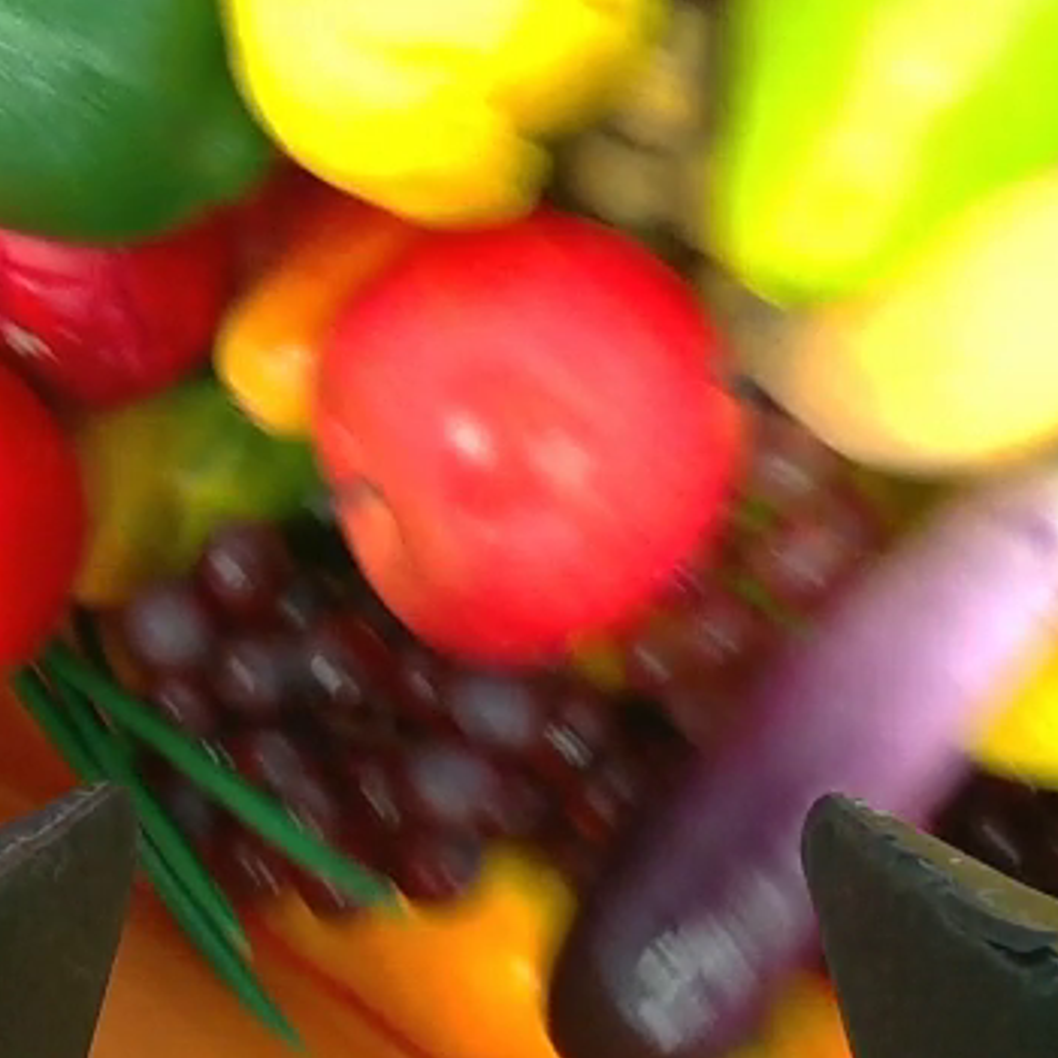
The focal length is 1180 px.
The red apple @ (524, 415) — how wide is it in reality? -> Roughly 7.3 centimeters
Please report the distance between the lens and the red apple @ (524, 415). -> Roughly 19.3 centimeters
